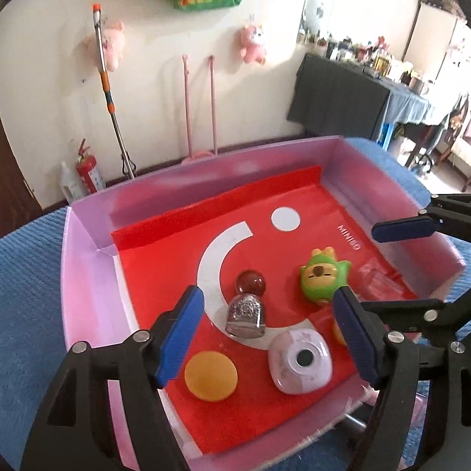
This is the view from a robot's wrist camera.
In the robot's view, is the glitter-filled bottle wider than 0.6 inches?
Answer:
yes
The pink tray at column 194, row 193 is the goal: which vertical direction on screen gets the glitter-filled bottle there?
Answer:
up
Tell me the move, in the camera's own directions (left/right, up/down, forward/back), that brings the pink tray at column 194, row 193 to where the dark red ball cap at column 251, row 283 is. Give it in inches. Positive means right and down and forward.
Answer:
+2.3, +3.1, -1.3
